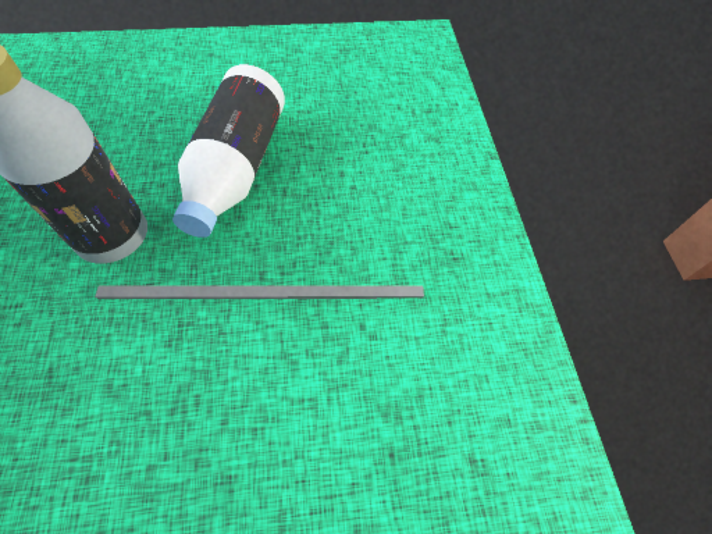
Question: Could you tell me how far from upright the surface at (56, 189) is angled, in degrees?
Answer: 0 degrees

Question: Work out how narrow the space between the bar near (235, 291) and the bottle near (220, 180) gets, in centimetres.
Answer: 3.9 cm

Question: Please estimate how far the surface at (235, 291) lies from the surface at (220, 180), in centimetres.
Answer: 8.8 cm

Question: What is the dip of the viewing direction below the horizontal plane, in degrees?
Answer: 60 degrees

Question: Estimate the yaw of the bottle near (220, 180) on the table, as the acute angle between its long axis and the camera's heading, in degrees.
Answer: 8 degrees

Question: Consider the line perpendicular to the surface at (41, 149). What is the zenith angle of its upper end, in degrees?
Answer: 62 degrees

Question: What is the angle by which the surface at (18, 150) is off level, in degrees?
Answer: 62 degrees

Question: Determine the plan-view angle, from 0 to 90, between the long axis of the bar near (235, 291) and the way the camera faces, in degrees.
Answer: 85 degrees

